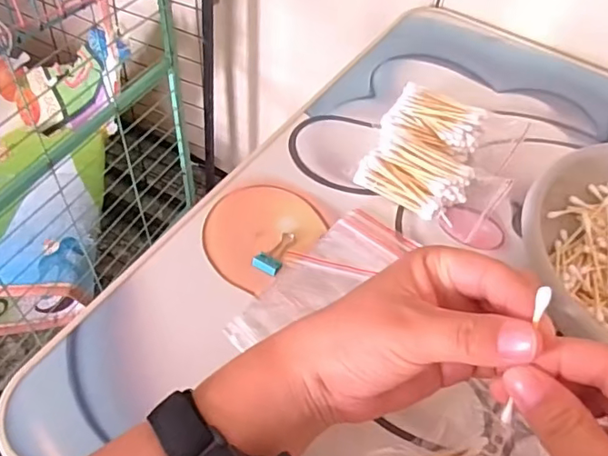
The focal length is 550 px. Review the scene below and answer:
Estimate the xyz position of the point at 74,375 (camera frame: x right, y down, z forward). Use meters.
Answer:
(-0.143, 0.092, 0.339)

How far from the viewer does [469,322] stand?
230mm

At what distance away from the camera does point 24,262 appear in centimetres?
72.0

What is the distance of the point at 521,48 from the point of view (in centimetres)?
59.6

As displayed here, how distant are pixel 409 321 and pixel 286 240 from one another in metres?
0.186

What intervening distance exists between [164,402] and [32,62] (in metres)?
0.968

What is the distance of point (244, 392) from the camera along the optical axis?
26.8 cm

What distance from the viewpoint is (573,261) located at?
1.353 feet

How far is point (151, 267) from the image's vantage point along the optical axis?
0.393 m

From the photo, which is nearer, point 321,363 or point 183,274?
point 321,363

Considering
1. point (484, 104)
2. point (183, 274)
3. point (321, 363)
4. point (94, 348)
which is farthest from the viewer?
point (484, 104)

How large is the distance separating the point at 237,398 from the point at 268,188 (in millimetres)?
211

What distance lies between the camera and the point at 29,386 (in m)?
0.333

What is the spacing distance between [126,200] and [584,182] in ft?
2.350

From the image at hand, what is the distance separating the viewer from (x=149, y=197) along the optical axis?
0.969 metres

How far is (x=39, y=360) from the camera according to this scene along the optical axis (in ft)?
1.139

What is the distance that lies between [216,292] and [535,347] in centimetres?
22.5

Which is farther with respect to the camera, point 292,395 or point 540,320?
point 292,395

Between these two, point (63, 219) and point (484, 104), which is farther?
point (63, 219)

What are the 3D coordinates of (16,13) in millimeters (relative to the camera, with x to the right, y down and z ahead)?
(-281, -210, 529)

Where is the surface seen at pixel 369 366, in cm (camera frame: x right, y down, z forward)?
(2.9, 6.3, 25.2)

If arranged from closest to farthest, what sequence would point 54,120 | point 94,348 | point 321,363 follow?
1. point 321,363
2. point 94,348
3. point 54,120

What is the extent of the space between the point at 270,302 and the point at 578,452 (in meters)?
0.220
